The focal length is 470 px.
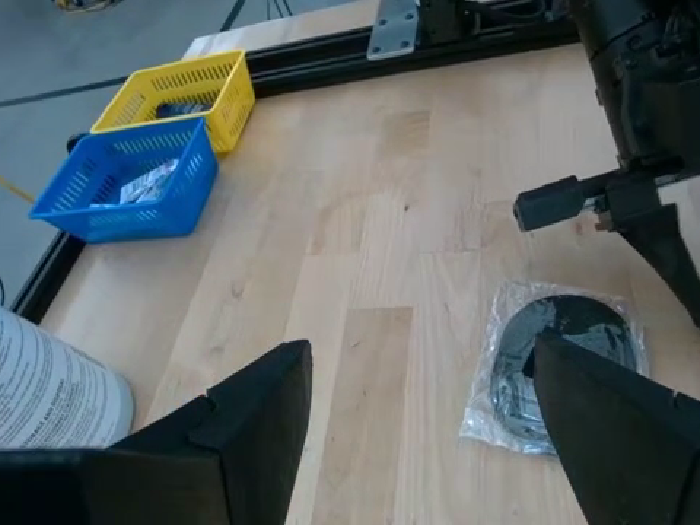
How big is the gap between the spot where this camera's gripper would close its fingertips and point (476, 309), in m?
0.22

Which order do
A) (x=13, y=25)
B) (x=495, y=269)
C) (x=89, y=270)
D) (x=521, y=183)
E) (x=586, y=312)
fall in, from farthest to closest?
(x=13, y=25) → (x=89, y=270) → (x=521, y=183) → (x=495, y=269) → (x=586, y=312)

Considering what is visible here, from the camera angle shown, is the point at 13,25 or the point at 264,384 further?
the point at 13,25

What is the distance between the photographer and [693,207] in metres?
0.31

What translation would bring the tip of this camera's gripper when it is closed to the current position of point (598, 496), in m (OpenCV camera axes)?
(0.027, 0.020, -0.031)

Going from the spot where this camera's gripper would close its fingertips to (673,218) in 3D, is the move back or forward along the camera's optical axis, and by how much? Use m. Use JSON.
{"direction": "forward", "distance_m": 0.114}

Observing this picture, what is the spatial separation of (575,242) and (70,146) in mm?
535

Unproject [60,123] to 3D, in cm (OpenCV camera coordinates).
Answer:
(-167.9, -80.9, 282.4)

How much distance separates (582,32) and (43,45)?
459.4 cm

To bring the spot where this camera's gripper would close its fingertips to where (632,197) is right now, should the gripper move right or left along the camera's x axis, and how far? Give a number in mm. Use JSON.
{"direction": "right", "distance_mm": 120}

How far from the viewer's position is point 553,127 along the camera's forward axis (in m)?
0.39

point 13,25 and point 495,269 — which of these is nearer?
point 495,269

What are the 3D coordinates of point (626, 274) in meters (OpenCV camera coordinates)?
(0.178, 0.008, 0.294)

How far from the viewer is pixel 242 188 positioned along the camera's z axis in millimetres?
475

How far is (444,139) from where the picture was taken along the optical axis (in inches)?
16.71

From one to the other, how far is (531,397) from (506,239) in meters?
0.12

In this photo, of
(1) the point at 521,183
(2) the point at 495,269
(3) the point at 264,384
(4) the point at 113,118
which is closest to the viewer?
(3) the point at 264,384

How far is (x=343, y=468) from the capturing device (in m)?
0.28

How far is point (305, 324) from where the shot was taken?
0.35 metres

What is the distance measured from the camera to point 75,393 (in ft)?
1.01

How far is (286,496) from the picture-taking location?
0.289 feet

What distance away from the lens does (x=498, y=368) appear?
278 millimetres

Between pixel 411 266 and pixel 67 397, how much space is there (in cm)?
24.2

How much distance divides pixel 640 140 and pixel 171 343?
1.149ft

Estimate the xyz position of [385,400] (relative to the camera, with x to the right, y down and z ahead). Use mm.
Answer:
(23, 87, 298)

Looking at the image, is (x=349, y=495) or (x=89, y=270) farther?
(x=89, y=270)

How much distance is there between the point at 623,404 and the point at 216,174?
0.48 metres
